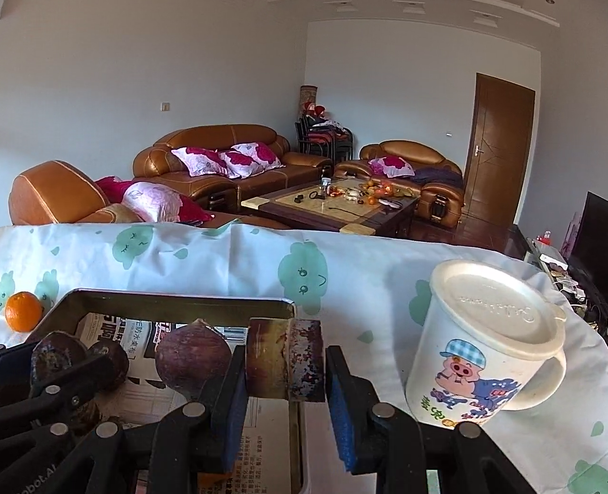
the spot at pixel <391, 108> range from camera - 12.5 feet.
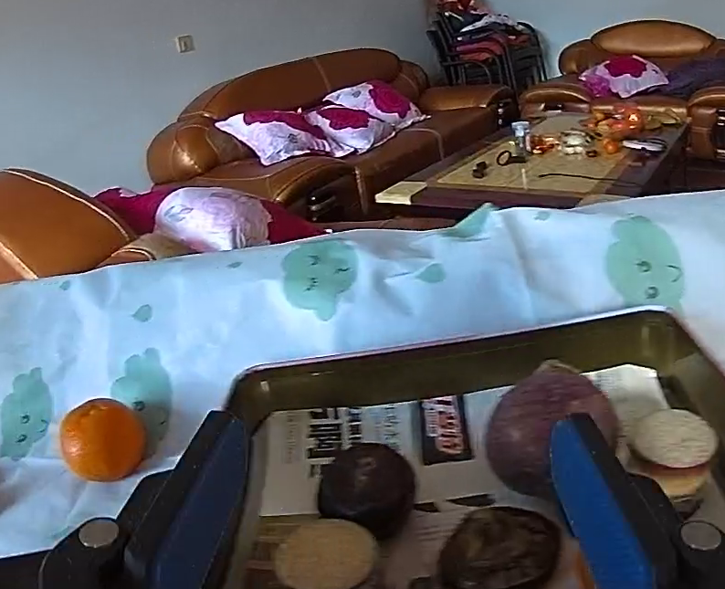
the spot at pixel <460, 102> range from camera - 11.1 feet.
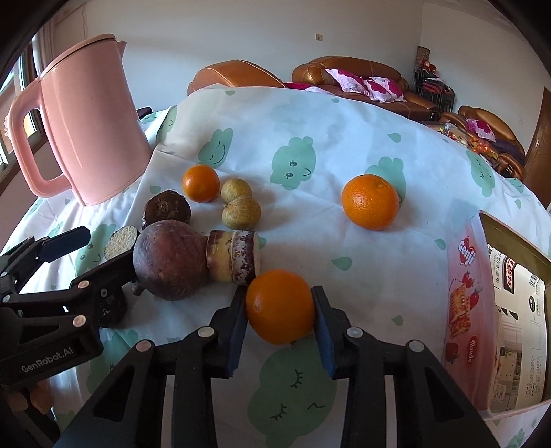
the spot at pixel <164, 266> range from camera - 0.3 feet.
